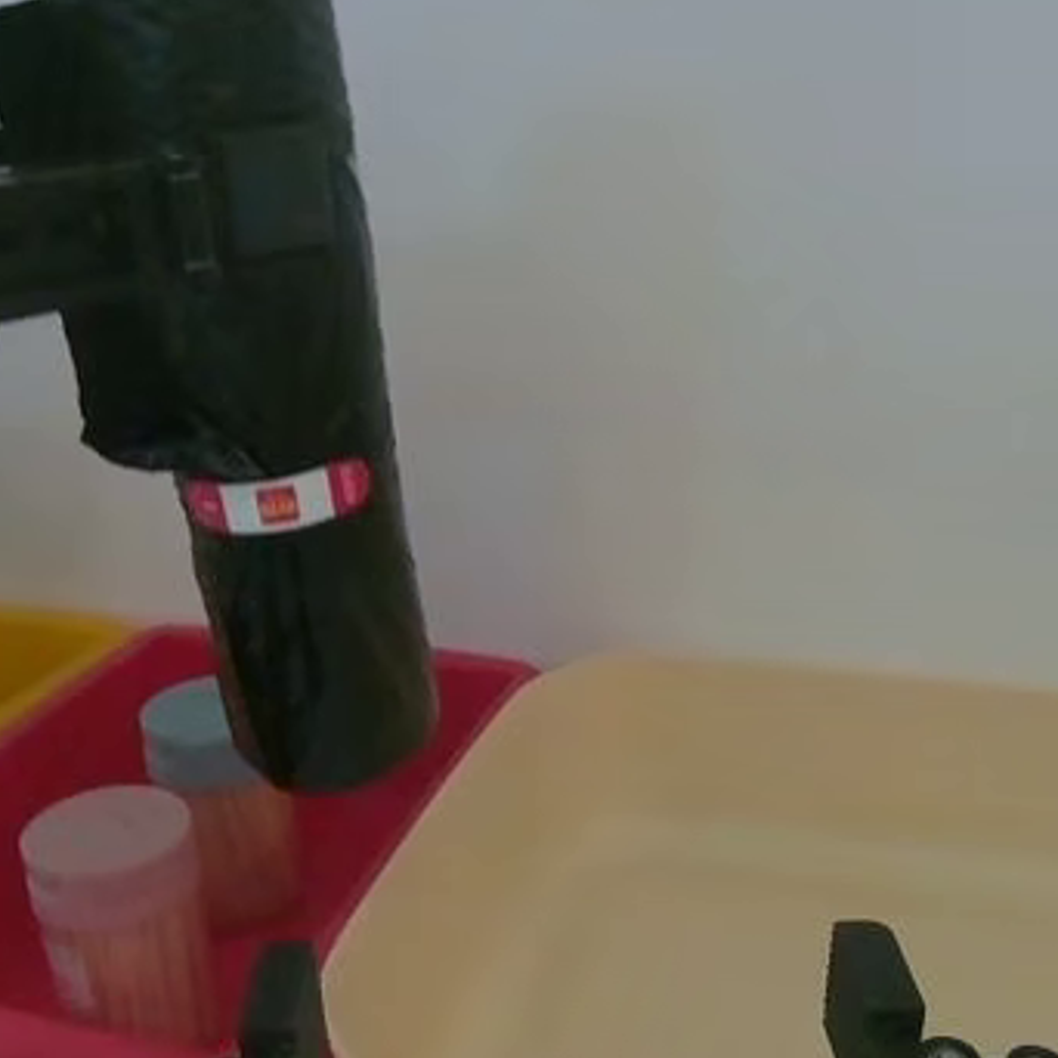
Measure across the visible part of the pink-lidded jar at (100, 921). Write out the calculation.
Actual size ≈ 4.5 cm
Opposite edges: (42, 929), (199, 909)
Apparent size = sqrt((199 - 42)^2 + (929 - 909)^2) = 158 px
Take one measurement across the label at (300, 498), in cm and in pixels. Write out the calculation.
Actual size ≈ 3.6 cm
Opposite edges: (186, 512), (370, 490)
Apparent size = sqrt((370 - 186)^2 + (512 - 490)^2) = 185 px
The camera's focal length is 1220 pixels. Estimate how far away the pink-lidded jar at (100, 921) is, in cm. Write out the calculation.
Depth = focal length * actual size / apparent size = 1220 * 4.5 / 158 = 34.7 cm
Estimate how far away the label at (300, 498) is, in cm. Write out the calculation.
Depth = focal length * actual size / apparent size = 1220 * 3.6 / 185 = 23.7 cm
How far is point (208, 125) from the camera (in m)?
0.191
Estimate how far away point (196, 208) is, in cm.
19.1
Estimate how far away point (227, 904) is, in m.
0.441
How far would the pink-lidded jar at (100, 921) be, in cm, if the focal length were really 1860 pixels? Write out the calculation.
Depth = focal length * actual size / apparent size = 1860 * 4.5 / 158 = 53.0 cm
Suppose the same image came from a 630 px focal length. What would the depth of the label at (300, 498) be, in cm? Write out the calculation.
Depth = focal length * actual size / apparent size = 630 * 3.6 / 185 = 12.3 cm
